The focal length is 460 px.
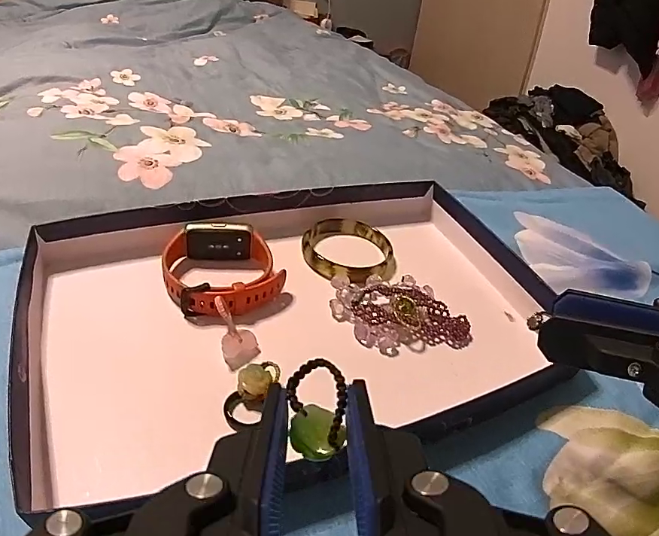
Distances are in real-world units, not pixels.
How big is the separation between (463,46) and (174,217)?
2327mm

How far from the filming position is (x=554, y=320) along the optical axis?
15.6 centimetres

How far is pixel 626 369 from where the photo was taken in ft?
0.43

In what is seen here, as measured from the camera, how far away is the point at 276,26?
1.45 meters

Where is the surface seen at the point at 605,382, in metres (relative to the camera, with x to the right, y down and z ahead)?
(0.179, 0.072, 0.255)

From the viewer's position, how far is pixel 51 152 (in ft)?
1.50

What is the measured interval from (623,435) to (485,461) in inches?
3.90

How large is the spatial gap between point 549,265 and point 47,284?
37.0cm

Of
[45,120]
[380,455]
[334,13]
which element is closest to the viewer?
[380,455]

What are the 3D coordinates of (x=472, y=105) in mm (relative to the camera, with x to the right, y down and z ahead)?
(737, -835, 2198)

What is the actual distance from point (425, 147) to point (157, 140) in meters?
0.42

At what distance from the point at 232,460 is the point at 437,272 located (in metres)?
0.25

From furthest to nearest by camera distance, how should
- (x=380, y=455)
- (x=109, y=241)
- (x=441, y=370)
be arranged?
(x=109, y=241)
(x=441, y=370)
(x=380, y=455)

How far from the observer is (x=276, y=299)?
271mm

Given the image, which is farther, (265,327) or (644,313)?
(265,327)

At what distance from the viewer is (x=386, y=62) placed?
121.9 cm

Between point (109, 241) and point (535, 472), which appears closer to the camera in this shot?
point (535, 472)

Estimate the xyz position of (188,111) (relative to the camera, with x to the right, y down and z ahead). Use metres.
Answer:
(-0.235, -0.265, 0.724)

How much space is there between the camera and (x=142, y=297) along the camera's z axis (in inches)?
9.98

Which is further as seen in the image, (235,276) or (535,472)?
(235,276)

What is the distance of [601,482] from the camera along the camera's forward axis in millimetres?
196

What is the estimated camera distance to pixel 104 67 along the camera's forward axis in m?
0.79

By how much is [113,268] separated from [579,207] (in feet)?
1.51
